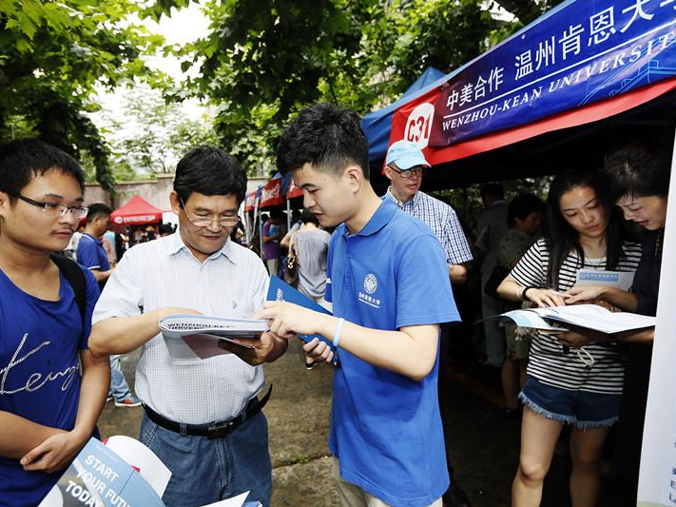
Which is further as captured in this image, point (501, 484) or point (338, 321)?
point (501, 484)

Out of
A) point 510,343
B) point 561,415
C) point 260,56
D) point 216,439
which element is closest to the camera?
point 216,439

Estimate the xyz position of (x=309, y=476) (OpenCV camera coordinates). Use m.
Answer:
(-0.23, 1.76, 3.10)

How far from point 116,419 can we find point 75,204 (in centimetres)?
324

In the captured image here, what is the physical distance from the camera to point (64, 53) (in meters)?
5.31

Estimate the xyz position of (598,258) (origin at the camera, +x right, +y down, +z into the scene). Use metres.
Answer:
(1.37, 0.02, 2.12)

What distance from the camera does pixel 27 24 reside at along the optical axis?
9.49 ft

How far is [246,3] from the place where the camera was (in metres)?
3.69

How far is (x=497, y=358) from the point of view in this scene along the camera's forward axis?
14.5 ft

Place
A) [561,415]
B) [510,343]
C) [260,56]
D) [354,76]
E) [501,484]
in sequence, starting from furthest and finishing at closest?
[354,76] → [260,56] → [510,343] → [501,484] → [561,415]

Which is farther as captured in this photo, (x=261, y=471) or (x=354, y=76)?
(x=354, y=76)

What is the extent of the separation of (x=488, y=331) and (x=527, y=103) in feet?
9.78

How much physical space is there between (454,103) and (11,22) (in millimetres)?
3795

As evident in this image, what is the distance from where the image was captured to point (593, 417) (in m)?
2.03

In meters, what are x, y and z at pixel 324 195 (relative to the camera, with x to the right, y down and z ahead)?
(-0.05, -0.21, 1.40)

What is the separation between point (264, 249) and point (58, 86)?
5.23 m

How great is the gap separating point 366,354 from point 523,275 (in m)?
1.51

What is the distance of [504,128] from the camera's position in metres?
2.22

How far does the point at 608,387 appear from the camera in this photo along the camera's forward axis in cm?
203

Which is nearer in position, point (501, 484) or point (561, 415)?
point (561, 415)

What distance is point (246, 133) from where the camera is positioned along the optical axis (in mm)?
15417

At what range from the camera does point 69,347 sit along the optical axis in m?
1.55

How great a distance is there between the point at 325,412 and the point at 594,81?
356 centimetres
